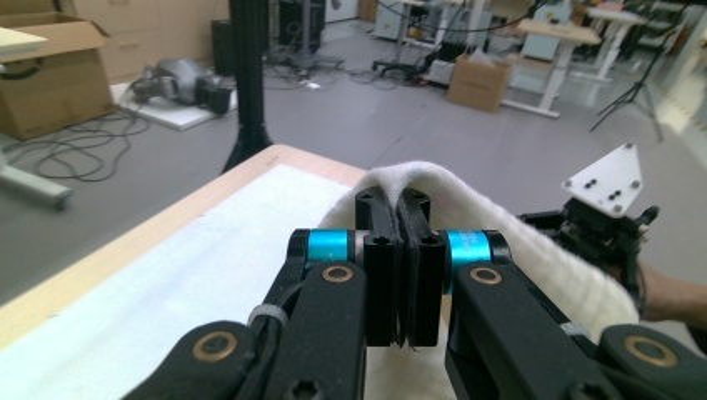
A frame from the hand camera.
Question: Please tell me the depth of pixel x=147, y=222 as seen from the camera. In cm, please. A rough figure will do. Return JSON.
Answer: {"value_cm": 52}

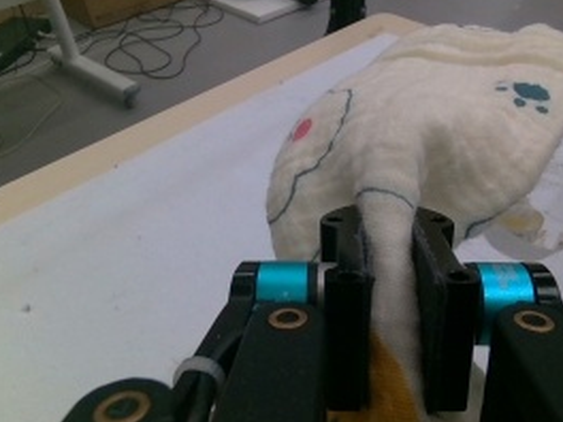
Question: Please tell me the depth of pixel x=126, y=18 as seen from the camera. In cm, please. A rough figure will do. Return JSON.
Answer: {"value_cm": 226}

